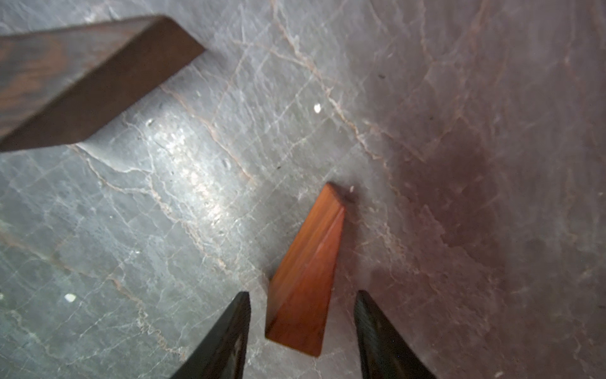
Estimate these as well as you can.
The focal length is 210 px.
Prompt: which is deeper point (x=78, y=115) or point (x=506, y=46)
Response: Point (x=506, y=46)

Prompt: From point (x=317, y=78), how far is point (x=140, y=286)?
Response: 127 millimetres

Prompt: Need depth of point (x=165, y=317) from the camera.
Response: 113 millimetres

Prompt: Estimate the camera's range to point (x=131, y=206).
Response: 96 millimetres

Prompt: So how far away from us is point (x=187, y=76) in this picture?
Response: 84 millimetres

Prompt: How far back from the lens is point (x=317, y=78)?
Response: 89 millimetres

